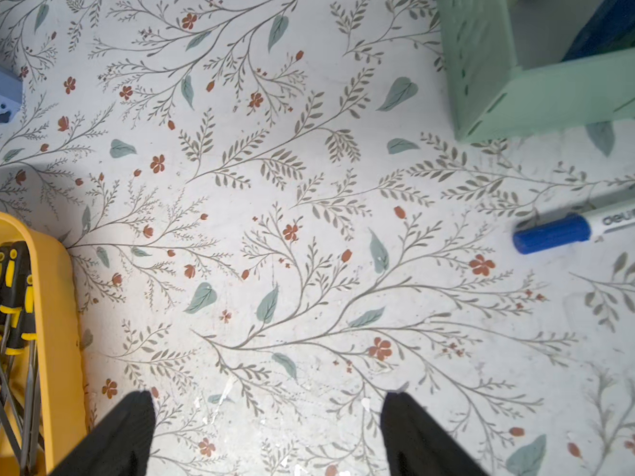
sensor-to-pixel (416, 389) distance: 10.0 inches
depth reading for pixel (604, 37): 7.8 inches
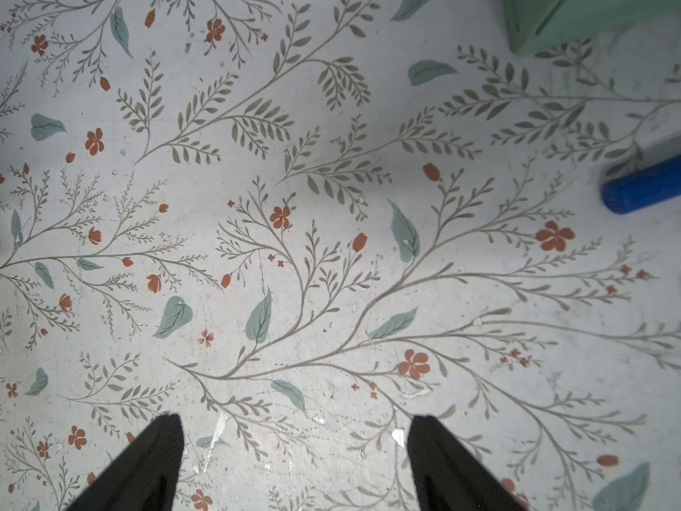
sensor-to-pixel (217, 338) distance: 7.8 inches
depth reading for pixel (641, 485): 6.9 inches
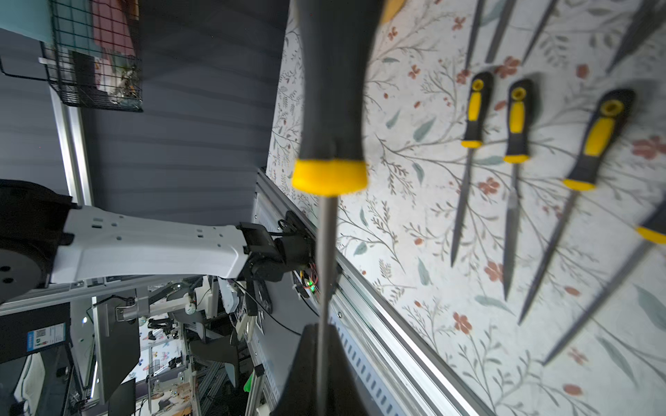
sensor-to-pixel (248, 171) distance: 26.0 inches
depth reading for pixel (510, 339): 8.2 inches
